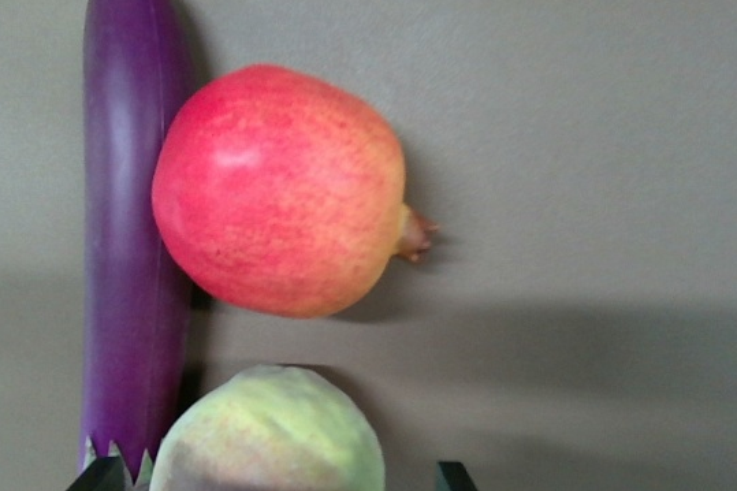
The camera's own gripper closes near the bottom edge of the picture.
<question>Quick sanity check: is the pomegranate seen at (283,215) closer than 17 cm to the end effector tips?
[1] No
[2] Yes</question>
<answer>2</answer>
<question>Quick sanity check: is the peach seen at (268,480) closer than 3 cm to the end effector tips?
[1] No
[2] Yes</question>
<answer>2</answer>
